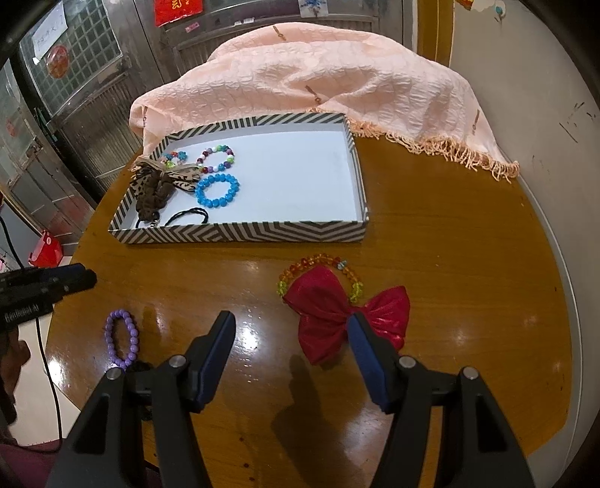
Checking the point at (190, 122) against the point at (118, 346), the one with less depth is the point at (118, 346).
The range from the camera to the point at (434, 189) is 25.7 cm.
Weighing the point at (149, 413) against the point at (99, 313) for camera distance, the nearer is the point at (149, 413).
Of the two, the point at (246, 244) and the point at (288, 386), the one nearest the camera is the point at (288, 386).
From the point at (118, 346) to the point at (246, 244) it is 20.1 cm.
